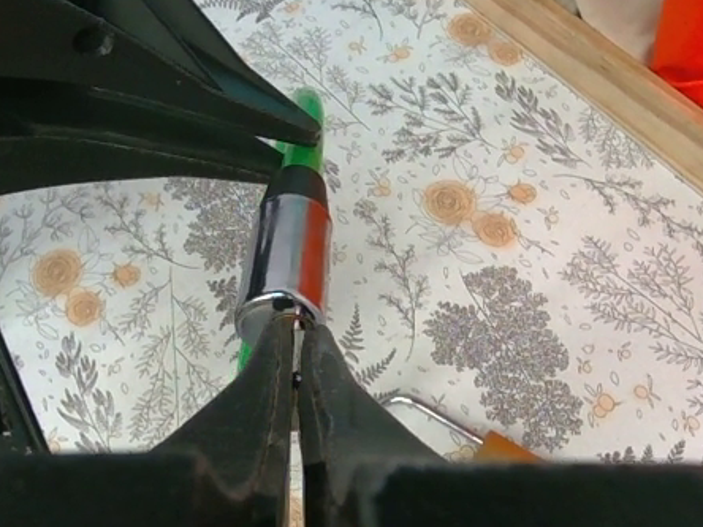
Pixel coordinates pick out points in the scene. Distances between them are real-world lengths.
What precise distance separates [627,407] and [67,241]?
0.419 m

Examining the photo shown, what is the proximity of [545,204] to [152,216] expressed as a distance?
30.0 cm

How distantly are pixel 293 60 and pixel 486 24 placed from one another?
17.3 cm

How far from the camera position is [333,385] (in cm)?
10.6

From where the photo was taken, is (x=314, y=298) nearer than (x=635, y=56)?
Yes

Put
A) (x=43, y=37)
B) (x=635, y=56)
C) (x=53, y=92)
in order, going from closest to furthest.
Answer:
1. (x=43, y=37)
2. (x=53, y=92)
3. (x=635, y=56)

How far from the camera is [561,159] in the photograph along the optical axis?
539mm

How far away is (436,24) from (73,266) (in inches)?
14.68

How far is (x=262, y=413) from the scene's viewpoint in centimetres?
9.3

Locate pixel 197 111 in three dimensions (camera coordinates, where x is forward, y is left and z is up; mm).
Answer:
(179, 41, 40)

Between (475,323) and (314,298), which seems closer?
(314,298)

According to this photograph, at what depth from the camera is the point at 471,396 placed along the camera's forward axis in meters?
0.455

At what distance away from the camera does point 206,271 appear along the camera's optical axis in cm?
50.3

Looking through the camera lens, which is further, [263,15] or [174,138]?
[263,15]

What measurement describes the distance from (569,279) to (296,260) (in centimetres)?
36.9

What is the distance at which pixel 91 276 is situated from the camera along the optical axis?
0.505 m

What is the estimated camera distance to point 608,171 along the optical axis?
20.95 inches

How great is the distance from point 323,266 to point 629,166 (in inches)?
17.00

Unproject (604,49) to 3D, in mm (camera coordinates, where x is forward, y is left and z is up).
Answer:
(524, -188, 160)

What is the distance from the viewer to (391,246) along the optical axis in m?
0.509

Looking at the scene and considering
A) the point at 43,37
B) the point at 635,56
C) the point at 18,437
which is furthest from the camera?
the point at 635,56

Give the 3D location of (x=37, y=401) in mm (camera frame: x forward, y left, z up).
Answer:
(461, 219, -96)

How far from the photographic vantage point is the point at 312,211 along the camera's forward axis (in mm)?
178
